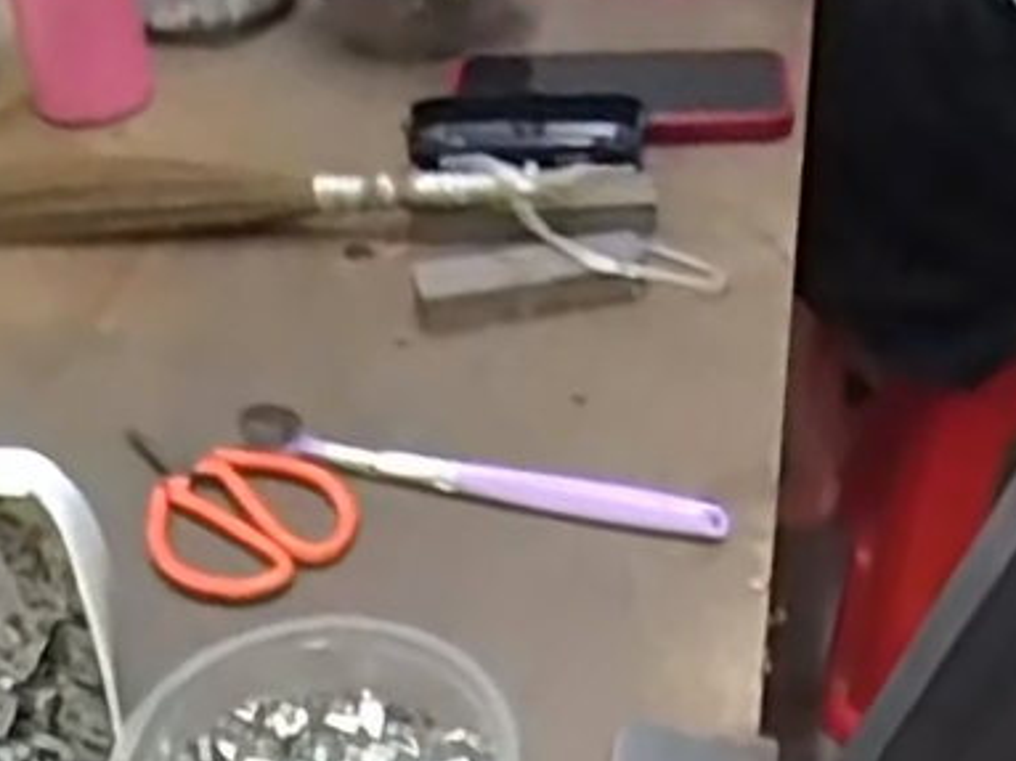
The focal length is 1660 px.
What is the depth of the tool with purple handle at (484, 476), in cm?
59.5
